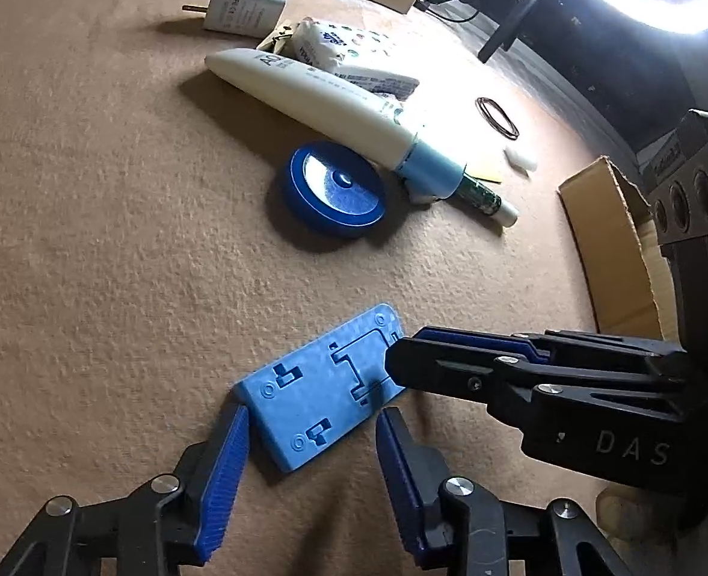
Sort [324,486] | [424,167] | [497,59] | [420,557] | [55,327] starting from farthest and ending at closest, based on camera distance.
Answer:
[497,59], [424,167], [324,486], [55,327], [420,557]

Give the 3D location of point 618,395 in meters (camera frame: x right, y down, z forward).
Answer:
(0.076, 0.028, 0.082)

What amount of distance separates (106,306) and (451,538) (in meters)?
0.13

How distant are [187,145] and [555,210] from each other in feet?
1.02

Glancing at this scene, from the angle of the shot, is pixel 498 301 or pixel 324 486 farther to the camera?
pixel 498 301

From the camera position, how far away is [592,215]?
29.2cm

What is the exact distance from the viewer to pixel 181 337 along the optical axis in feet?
0.39

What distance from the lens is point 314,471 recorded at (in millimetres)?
126

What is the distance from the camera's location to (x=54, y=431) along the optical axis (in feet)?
0.28

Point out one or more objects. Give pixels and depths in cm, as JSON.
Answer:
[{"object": "cardboard box", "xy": [613, 242], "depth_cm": 27.0}, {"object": "light-blue flat plastic phone stand", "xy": [322, 390], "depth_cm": 13.1}]

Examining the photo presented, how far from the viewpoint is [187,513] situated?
65 mm

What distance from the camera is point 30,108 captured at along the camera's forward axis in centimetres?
11.3

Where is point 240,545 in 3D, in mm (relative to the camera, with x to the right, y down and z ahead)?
(-38, 90, 102)

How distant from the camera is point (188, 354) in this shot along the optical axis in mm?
119

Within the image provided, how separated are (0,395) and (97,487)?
0.05 metres

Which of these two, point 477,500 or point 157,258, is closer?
point 477,500

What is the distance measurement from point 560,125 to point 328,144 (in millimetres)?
463

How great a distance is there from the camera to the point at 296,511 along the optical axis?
116 mm
